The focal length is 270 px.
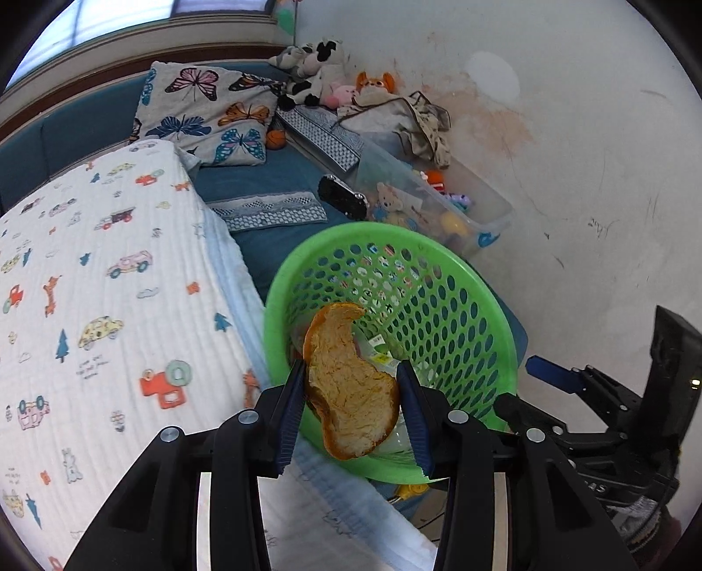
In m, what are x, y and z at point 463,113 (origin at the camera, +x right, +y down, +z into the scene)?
(0.358, -0.587, 0.652)

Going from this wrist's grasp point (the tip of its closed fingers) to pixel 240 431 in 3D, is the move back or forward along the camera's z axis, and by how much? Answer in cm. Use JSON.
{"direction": "back", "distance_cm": 6.4}

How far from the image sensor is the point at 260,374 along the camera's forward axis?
0.179 m

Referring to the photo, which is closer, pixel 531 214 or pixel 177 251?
pixel 177 251

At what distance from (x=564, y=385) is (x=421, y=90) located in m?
0.973

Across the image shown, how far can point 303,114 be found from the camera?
0.903m

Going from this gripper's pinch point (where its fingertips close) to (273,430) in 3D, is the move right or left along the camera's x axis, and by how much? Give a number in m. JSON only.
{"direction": "left", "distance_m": 0.022}

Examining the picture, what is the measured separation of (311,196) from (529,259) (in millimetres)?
710

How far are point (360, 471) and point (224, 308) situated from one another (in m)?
0.159

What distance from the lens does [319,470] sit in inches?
6.00

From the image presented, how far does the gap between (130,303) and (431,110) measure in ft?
2.963

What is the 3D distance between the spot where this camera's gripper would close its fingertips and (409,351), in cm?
30.8

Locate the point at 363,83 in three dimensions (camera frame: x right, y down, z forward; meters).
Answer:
(0.051, -0.813, 0.780)

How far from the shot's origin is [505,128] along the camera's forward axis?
1.898ft

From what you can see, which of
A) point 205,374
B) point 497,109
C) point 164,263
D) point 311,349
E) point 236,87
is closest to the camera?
point 311,349

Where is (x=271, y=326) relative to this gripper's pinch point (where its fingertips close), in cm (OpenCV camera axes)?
(-5.8, -1.5, 6.4)

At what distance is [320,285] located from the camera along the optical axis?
31.0 cm

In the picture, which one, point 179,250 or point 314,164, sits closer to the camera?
point 179,250

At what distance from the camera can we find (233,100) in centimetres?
75.4

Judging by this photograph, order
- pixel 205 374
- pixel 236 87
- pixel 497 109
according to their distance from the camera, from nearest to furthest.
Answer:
pixel 205 374
pixel 497 109
pixel 236 87

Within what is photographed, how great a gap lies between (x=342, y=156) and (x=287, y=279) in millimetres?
741

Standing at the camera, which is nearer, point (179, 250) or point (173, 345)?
point (173, 345)

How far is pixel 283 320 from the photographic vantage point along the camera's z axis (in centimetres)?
20.3

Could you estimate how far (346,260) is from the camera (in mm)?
310

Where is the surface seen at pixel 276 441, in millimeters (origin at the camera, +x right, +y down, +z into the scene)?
(-21, 41, 69)

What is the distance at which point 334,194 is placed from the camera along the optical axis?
0.773m

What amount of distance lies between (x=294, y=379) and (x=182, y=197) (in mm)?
279
